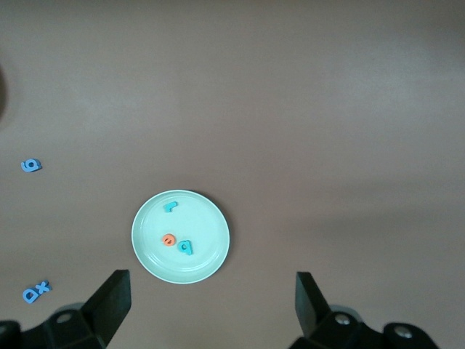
How far left or right of the fingertips is the round mint-green plate seen at (196, 221) in cm?
=> Left by 6.3 cm.
What is the remaining forward travel for the fingers to reach the round mint-green plate seen at (196, 221) in cm?
=> 40.8 cm.
